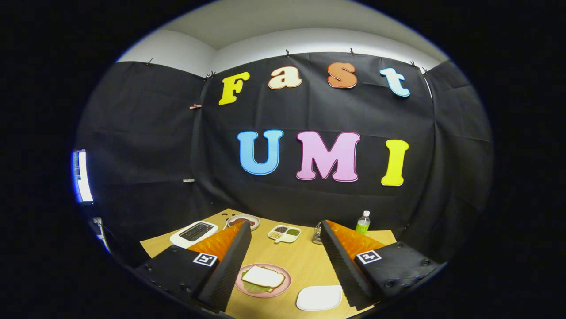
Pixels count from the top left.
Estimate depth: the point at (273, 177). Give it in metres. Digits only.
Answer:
0.867
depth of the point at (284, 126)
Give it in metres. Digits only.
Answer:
0.819
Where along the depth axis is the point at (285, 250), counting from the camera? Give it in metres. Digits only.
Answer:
0.538
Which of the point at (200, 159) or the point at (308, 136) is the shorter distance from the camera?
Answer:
point at (308, 136)
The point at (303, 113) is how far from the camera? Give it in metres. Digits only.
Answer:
0.774
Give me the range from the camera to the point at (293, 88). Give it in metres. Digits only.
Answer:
0.776
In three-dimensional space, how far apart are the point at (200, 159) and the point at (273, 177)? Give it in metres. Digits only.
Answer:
0.667
